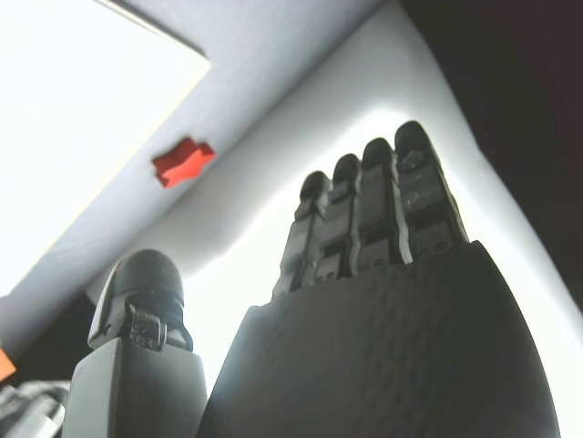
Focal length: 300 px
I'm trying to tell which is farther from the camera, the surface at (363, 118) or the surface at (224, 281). the surface at (224, 281)
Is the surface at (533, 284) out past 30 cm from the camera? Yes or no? yes
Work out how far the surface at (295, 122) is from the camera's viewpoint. 35.2 cm
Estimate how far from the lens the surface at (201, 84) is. 21.5 cm
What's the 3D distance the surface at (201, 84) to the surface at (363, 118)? 18.5 cm
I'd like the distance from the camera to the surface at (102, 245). 35.6 cm
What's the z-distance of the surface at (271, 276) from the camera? 40.2 cm
